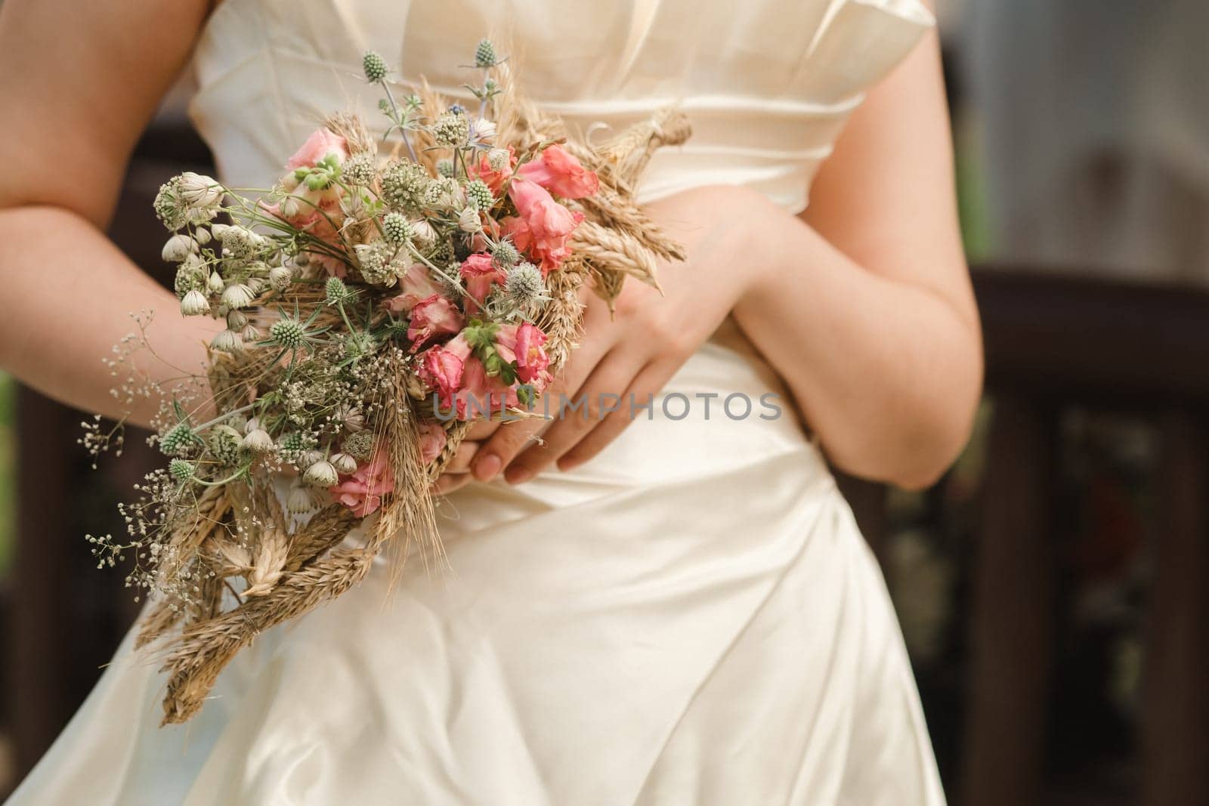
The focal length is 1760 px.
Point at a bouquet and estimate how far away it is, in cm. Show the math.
Location: (360, 350)
Opposite edges: (142, 644), (553, 117)
Size in pixels = √((553 - 142)² + (644 - 117)²) = 668 px
Physical size ≈ 32.0 cm
Depth = focal length × physical size / size in pixels = 1760 × 32.0 / 668 = 84.3 cm
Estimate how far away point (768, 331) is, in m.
1.030
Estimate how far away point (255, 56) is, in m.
0.970
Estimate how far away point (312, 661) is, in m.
0.936
